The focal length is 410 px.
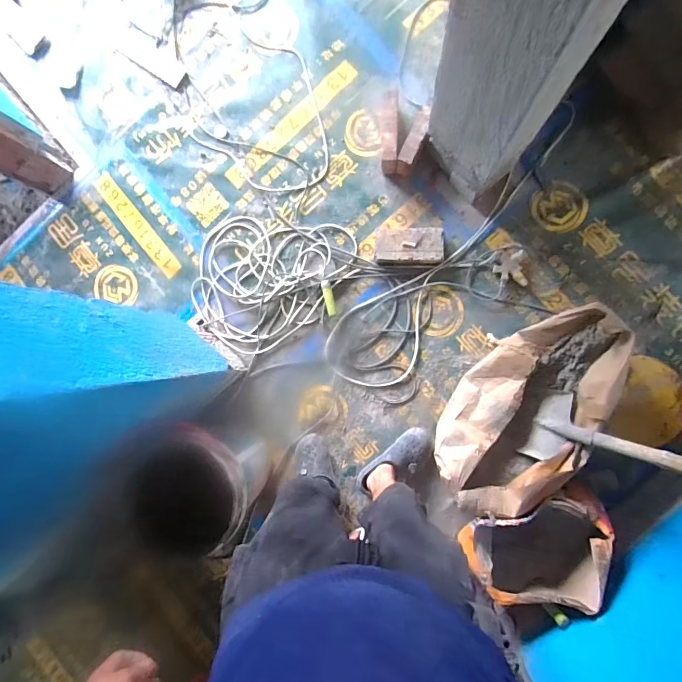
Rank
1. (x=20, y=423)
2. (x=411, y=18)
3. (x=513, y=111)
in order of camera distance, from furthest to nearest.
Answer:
(x=411, y=18), (x=20, y=423), (x=513, y=111)

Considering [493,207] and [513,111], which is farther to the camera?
[493,207]

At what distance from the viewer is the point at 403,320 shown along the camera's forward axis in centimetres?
131.7

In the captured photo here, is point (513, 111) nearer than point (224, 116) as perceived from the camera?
Yes

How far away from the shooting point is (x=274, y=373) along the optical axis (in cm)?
140.4

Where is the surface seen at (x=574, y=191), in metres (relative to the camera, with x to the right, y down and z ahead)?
(0.697, -0.449, 1.227)

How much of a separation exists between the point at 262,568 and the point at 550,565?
2.790 feet

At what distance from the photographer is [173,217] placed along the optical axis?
1.405 meters

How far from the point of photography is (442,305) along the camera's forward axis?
1306 millimetres

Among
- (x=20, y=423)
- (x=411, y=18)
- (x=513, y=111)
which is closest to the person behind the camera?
(x=513, y=111)

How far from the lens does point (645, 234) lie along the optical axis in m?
1.239

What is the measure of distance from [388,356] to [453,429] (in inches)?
12.26

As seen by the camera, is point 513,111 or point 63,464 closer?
point 513,111

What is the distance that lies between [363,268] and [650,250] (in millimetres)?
873

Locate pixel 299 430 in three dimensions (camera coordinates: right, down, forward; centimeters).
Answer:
(-13.8, 29.9, 137.4)

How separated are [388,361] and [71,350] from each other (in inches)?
34.04

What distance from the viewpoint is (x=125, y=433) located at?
1.370 metres

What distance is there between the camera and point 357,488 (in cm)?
132.7

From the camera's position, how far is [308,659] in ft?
0.992

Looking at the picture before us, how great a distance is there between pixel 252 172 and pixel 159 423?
0.906m

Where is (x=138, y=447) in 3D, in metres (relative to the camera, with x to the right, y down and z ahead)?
(-0.688, 0.360, 1.390)

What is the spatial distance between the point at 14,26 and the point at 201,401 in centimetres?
155.9

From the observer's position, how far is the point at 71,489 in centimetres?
128.4
